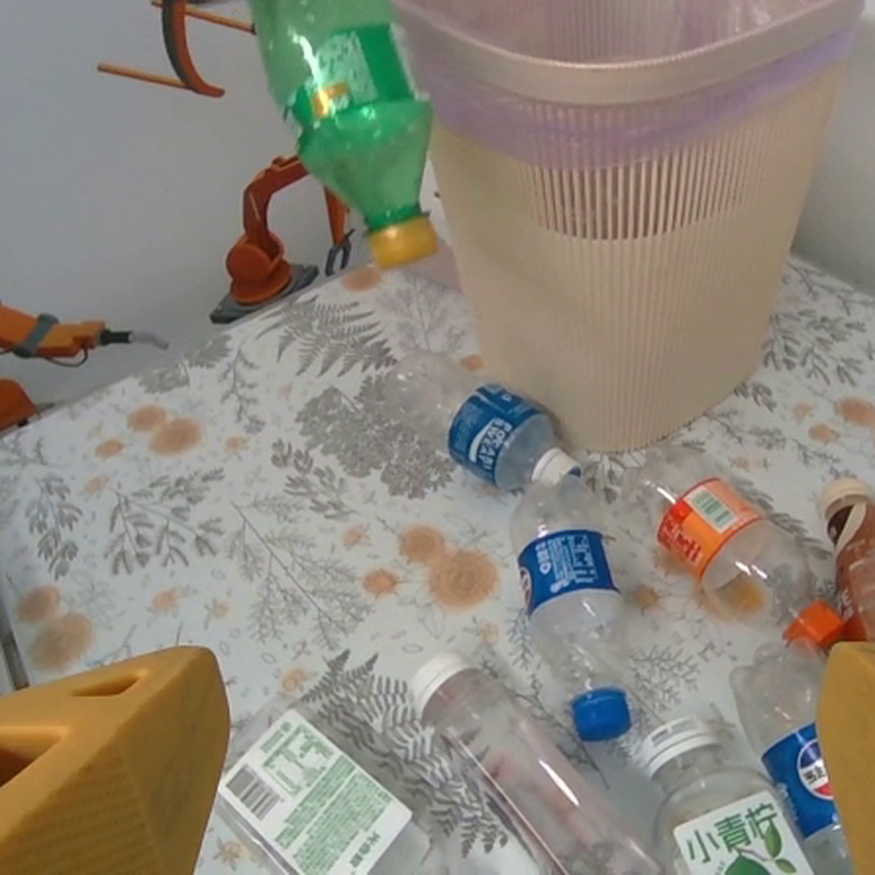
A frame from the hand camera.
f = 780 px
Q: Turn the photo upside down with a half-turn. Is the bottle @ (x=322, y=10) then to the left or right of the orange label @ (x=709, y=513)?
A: right
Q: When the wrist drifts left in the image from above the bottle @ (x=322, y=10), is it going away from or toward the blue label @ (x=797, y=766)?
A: away from
